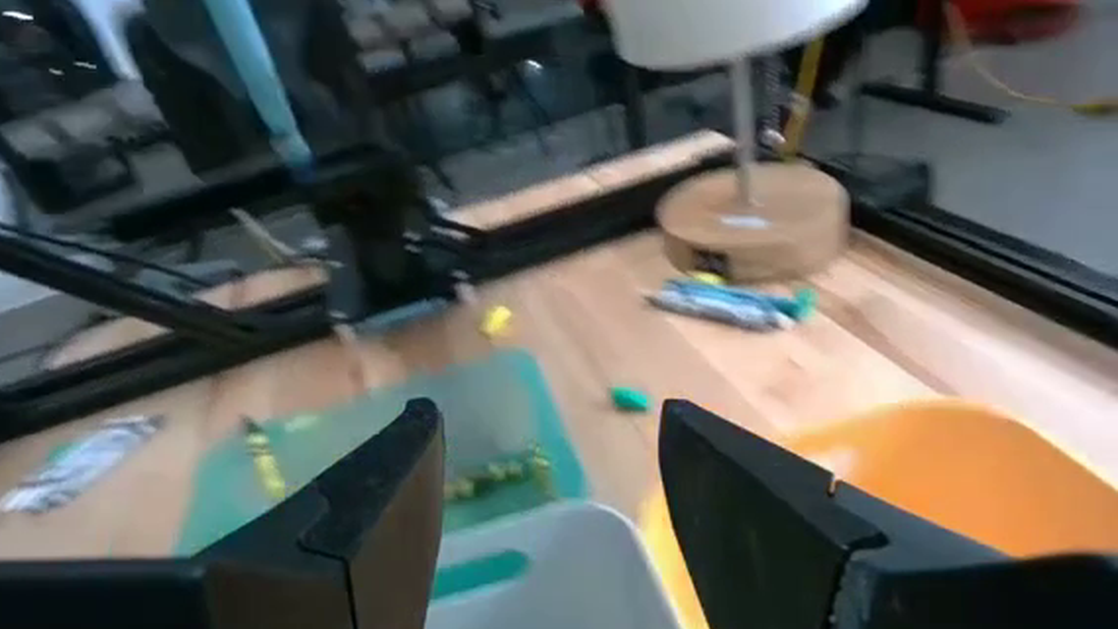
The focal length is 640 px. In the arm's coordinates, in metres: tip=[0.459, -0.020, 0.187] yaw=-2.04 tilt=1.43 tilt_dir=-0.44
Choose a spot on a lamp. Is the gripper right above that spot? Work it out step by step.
Lamp: at (753, 219)
Going straight down, the gripper lands: below the image
Gap right in the image ≈ 0.155 m
Gap up in the image ≈ 0.378 m
Image right, in the arm's axes = (cos(yaw), sin(yaw)) = (cos(-2.04), sin(-2.04)) = (-0.452, -0.892)
Image up, in the arm's axes = (-sin(yaw), cos(yaw)) = (0.892, -0.452)
Move = gap right * image right + gap up * image up = 0.155 * (-0.452, -0.892) + 0.378 * (0.892, -0.452) = (0.267, -0.309) m
Goal = tip + move = (0.459, -0.020) + (0.267, -0.309) = (0.726, -0.329) m
Length of the move = sqrt(0.267^2 + (-0.309)^2) = 0.408 m
Lined up (within 0.02 m)? 0.408 >= 0.02, so no
